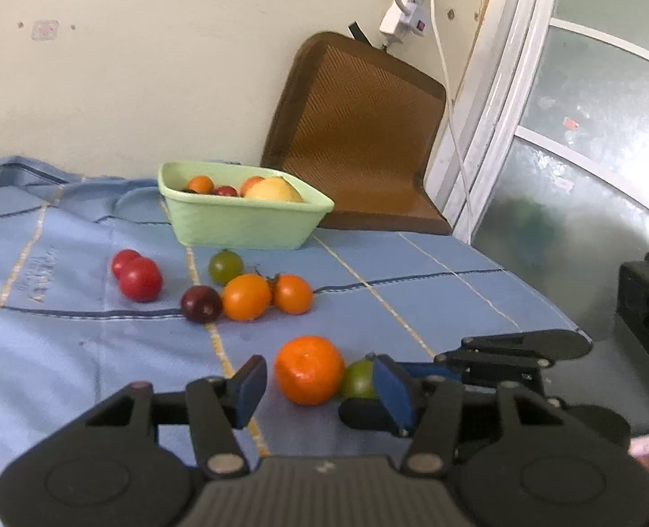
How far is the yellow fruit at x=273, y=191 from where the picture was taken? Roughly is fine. about 0.32 m
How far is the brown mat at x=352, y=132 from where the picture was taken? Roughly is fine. about 0.52 m
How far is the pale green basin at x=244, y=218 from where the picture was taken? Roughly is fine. about 0.29 m
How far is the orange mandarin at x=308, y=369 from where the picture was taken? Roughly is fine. about 0.16 m
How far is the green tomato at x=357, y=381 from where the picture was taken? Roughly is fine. about 0.17 m
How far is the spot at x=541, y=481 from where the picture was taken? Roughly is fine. about 0.04 m
